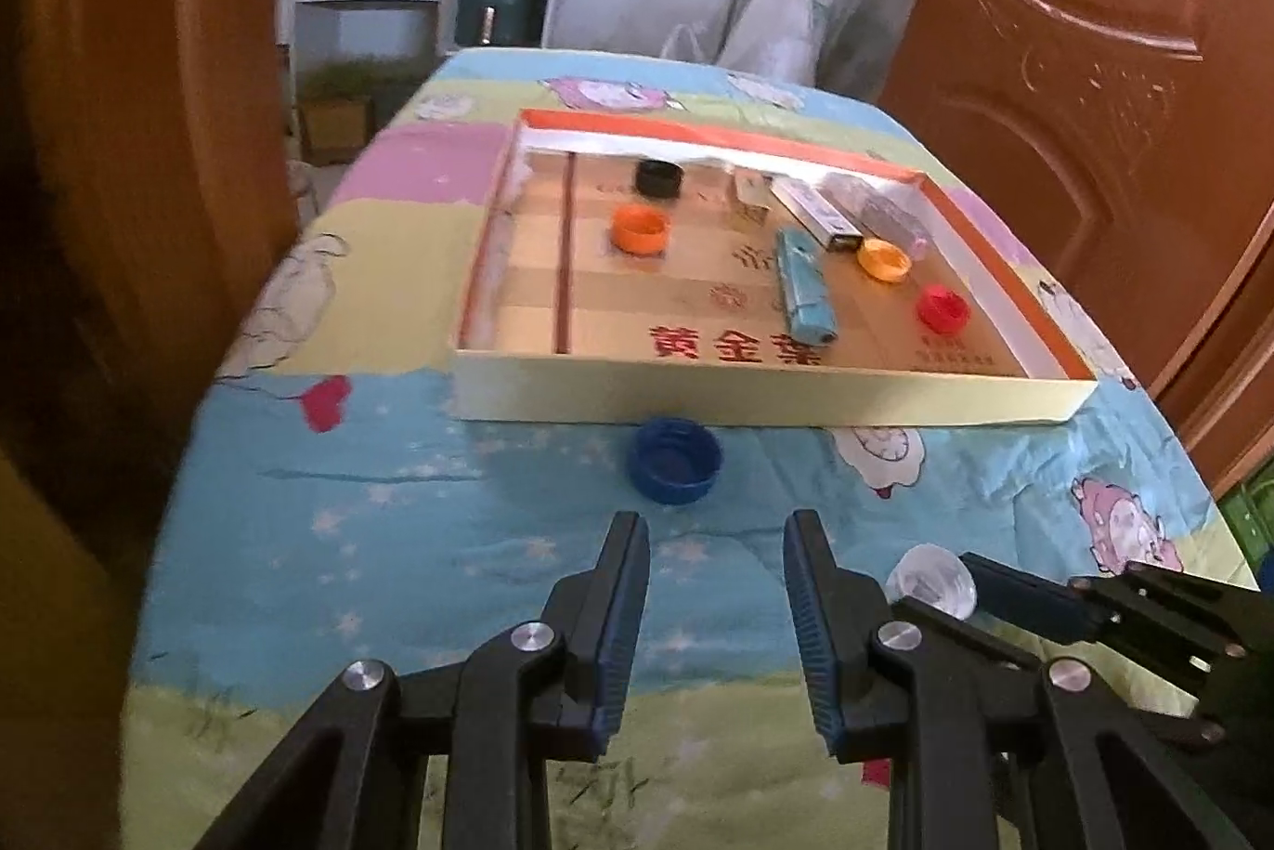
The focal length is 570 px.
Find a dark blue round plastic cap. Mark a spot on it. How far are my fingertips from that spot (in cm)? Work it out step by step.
Where the fingertips would meet: at (720, 529), depth ≈ 13.1 cm
Dark blue round plastic cap: at (676, 458), depth ≈ 19.1 cm
Ahead = object depth - fingertip depth = 19.1 - 13.1 = 6.0 cm
Right of the fingertips ≈ -1.5 cm
Down from the fingertips ≈ -0.8 cm
Total distance = √(ahead² + right² + down²) = √(6.0² + (-1.5)² + (-0.8)²) = 6.2 cm
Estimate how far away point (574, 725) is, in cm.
6.5
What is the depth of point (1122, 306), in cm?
58.4
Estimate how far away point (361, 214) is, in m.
0.25
